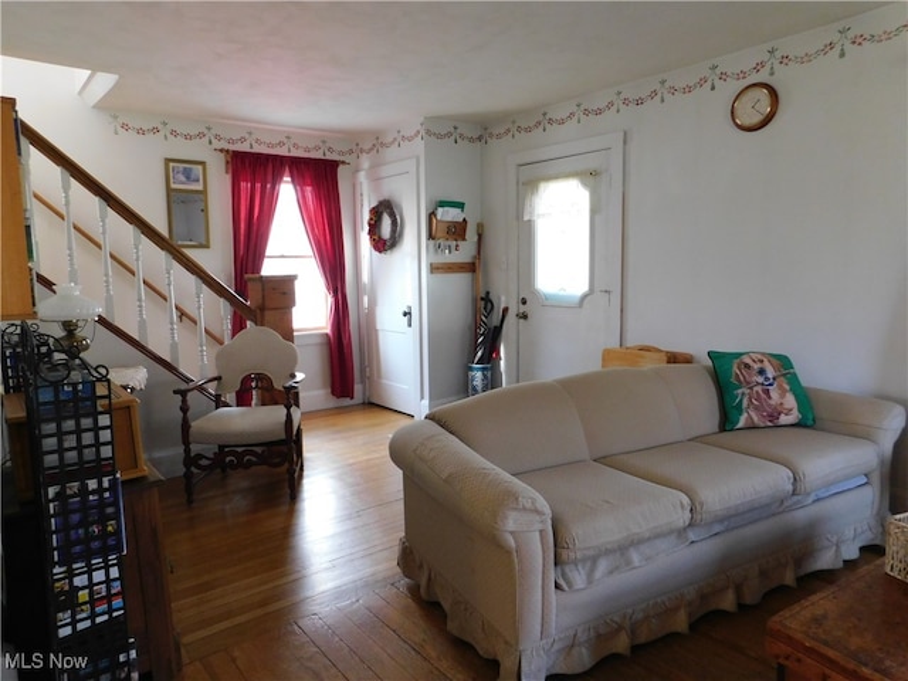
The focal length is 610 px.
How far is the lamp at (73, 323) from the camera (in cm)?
209.0
